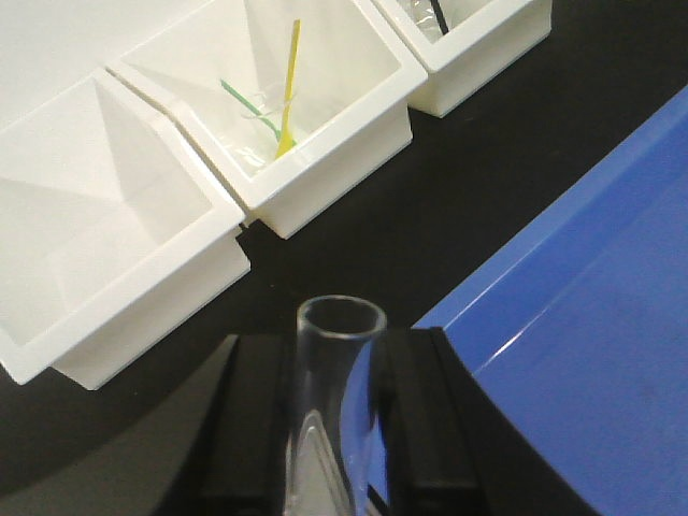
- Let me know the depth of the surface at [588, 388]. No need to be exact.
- ~24 cm
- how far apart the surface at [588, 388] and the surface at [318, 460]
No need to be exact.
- ~18 cm
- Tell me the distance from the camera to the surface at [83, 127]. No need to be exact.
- ~46 cm
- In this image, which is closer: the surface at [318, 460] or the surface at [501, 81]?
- the surface at [318, 460]
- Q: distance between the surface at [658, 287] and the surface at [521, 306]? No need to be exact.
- ~6 cm
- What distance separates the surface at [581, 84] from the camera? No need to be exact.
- ~40 cm
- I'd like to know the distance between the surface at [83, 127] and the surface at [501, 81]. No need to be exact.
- ~36 cm
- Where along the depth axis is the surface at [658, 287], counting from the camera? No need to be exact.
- ~26 cm
